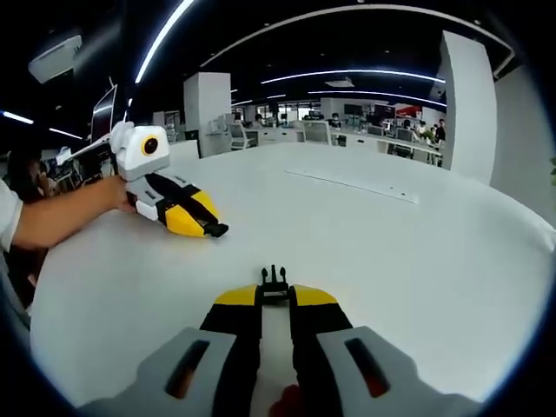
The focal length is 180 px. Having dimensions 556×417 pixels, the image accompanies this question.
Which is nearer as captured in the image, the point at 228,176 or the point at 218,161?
the point at 228,176

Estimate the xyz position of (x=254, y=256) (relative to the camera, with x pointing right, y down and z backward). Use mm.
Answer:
(-21, 47, -171)

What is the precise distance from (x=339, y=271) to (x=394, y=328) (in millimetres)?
72

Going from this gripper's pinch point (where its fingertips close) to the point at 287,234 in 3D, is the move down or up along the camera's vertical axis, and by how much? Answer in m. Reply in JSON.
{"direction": "up", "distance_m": 0.026}

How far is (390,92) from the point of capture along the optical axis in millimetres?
3988

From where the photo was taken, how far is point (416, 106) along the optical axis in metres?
3.741

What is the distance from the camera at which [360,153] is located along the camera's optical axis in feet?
2.323

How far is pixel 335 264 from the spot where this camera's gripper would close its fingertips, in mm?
51

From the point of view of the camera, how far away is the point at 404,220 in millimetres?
214

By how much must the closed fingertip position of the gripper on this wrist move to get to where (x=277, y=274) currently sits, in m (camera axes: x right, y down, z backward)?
(-0.011, 0.002, -0.022)

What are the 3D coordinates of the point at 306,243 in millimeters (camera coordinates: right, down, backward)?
(30, 37, -187)

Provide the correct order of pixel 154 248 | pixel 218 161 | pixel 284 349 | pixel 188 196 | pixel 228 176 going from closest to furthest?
pixel 284 349, pixel 154 248, pixel 188 196, pixel 228 176, pixel 218 161

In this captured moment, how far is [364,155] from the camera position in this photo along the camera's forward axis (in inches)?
25.42

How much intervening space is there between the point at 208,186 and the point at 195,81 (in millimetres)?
5009

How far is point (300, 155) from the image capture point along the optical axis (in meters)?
0.617

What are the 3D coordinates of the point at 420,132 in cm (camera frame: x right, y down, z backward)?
(368.2, -193.2, -331.9)

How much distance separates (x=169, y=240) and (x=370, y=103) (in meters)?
6.171

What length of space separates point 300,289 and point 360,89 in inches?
251.59

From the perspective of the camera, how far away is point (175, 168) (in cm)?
55.8

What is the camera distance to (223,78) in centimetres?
398.4

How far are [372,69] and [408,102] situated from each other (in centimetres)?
178.5

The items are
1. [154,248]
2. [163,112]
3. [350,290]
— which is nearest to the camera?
[350,290]

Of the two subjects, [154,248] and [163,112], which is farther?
[163,112]

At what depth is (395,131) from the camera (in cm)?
317.9

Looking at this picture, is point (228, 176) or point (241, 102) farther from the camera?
point (241, 102)

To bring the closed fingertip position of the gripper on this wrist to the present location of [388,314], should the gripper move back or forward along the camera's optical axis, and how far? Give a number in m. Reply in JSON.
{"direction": "back", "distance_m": 0.028}

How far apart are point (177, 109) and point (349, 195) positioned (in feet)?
21.324
